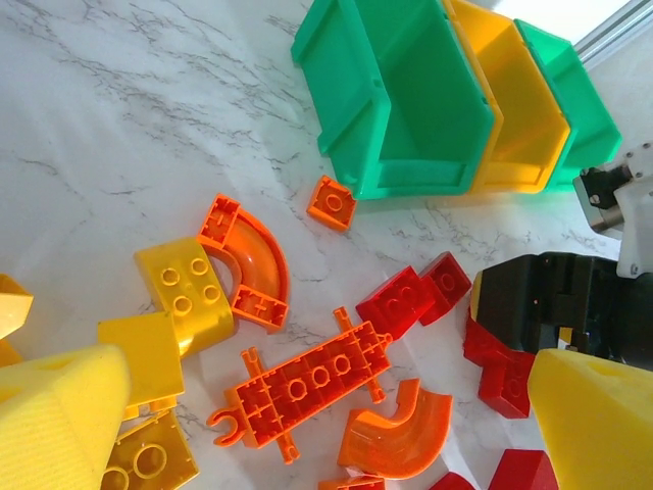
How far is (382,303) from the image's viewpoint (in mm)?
268

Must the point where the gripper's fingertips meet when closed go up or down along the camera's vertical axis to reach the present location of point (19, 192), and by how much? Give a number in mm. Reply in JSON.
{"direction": "up", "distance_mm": 56}

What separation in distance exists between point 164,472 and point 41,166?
6.65 inches

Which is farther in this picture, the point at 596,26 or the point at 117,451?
the point at 596,26

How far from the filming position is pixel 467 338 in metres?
0.315

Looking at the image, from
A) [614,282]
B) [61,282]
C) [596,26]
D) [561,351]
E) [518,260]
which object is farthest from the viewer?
[596,26]

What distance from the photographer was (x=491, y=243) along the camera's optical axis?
38.4 centimetres

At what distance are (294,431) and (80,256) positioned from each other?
15.0 cm

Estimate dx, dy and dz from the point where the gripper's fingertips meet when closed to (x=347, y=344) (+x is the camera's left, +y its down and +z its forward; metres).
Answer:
(-0.013, 0.032, 0.147)

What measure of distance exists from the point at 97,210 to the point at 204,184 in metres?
0.065

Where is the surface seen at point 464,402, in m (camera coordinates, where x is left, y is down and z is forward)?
(-0.104, 0.118, 0.295)

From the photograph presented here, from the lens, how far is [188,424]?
0.202 metres

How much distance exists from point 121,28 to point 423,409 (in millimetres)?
327

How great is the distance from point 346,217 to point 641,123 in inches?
24.09

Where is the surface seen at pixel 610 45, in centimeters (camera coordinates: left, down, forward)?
(-47.8, -33.1, 66.2)

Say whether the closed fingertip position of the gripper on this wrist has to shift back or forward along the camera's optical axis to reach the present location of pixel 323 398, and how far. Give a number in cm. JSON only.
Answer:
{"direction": "forward", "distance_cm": 12.7}

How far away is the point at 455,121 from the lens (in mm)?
340

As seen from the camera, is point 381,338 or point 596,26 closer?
point 381,338

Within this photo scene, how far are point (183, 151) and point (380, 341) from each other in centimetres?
17.6

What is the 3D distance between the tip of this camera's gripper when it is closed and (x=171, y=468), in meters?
0.124

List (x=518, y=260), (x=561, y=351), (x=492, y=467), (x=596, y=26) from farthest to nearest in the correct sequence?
(x=596, y=26) > (x=492, y=467) > (x=518, y=260) > (x=561, y=351)

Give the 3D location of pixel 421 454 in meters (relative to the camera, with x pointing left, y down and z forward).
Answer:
(-0.059, 0.129, 0.243)

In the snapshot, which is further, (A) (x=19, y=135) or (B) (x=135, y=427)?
(A) (x=19, y=135)

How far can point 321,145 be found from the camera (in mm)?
314

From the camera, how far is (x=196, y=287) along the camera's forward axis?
0.691 ft

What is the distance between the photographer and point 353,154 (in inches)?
11.43

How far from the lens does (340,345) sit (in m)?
0.241
